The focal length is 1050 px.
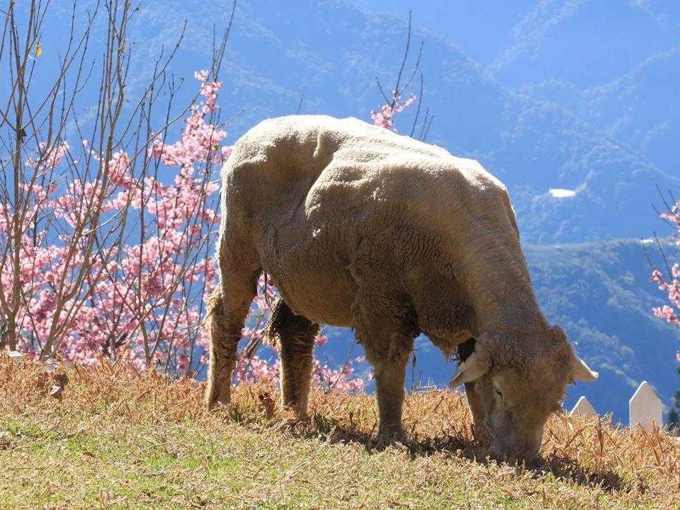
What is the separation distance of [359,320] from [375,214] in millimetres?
618

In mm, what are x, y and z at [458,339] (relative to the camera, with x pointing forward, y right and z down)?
(5844, 661, 471)

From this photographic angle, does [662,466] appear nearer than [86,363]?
Yes

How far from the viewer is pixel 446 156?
6.26 m

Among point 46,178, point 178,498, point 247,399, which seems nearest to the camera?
point 178,498

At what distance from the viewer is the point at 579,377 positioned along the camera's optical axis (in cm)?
546

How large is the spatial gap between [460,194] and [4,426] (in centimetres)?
269

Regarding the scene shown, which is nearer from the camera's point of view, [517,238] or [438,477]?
[438,477]

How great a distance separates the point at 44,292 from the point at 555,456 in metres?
8.85

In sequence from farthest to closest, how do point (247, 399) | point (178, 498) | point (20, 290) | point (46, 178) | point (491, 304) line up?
point (46, 178) > point (20, 290) > point (247, 399) > point (491, 304) > point (178, 498)

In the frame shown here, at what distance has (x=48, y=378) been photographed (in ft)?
22.2

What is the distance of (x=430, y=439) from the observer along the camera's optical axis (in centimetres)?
611

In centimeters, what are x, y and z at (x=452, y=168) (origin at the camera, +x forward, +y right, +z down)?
(588, 63, -49)

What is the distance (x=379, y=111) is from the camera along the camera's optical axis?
554 inches

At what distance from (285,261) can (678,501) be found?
8.79ft

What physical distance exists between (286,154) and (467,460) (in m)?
2.40

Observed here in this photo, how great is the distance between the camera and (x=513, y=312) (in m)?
5.42

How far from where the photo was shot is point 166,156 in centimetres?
1329

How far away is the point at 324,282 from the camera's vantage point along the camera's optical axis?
6.29 m

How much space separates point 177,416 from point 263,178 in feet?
5.29

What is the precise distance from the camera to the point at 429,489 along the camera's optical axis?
4.61 m

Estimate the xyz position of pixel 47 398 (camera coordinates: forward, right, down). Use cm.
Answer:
(635, -177, 87)

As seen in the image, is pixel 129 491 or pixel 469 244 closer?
pixel 129 491
